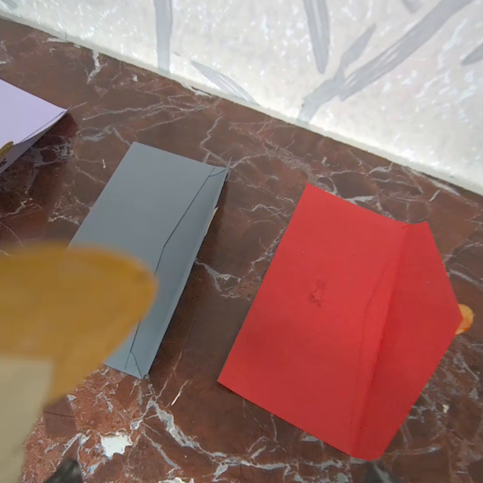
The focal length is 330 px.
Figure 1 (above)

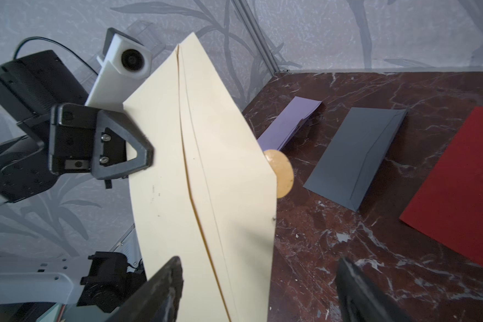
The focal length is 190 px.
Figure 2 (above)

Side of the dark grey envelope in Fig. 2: right.
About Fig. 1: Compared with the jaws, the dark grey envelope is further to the left in the image.
